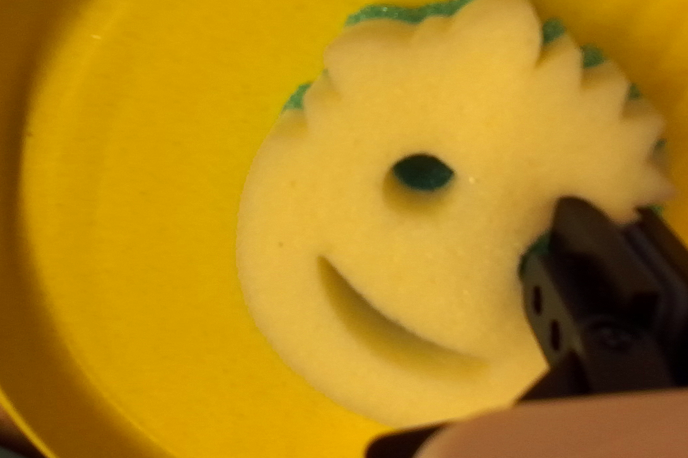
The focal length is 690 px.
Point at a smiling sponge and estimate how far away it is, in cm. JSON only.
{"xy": [466, 117], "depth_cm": 13.9}
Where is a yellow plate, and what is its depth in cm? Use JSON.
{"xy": [161, 19], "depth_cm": 17.0}
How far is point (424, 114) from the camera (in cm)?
13.9
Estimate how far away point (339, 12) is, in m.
0.168
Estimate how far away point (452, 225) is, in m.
0.149
